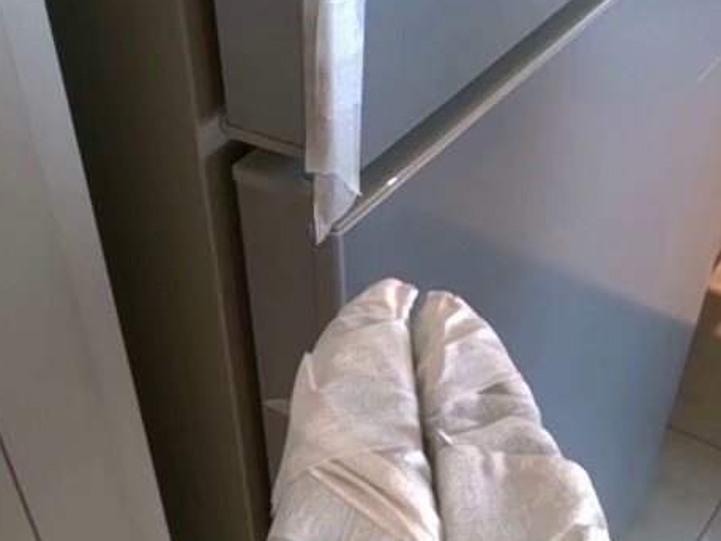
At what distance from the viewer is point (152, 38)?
0.342 meters

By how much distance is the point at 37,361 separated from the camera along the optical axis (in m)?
0.361

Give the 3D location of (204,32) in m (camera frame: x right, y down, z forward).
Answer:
(-0.052, -0.077, 0.345)

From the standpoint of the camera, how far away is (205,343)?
16.35 inches

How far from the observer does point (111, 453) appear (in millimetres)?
420

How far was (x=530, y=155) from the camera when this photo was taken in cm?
50.0

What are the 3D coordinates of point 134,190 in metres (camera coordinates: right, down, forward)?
(-0.083, -0.029, 0.381)

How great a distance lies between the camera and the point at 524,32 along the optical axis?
0.470m

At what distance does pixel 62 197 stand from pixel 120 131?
35mm

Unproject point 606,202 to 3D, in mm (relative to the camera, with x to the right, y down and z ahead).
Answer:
(144, -38, 626)

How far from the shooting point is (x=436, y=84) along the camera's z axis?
1.363ft

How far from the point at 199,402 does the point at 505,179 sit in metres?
0.172

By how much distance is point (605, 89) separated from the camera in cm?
55.5

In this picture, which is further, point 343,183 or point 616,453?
point 616,453

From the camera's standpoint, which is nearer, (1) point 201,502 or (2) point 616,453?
(1) point 201,502

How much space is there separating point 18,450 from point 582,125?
1.078 ft

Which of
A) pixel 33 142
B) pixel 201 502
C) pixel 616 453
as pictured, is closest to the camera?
pixel 33 142

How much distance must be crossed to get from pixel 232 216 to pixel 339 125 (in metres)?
0.077

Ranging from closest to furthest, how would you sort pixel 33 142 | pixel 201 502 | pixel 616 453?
pixel 33 142, pixel 201 502, pixel 616 453

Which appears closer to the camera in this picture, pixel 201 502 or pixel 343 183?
pixel 343 183

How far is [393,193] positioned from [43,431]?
157 millimetres

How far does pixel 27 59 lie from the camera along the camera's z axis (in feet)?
1.034

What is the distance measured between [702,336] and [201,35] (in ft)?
4.043
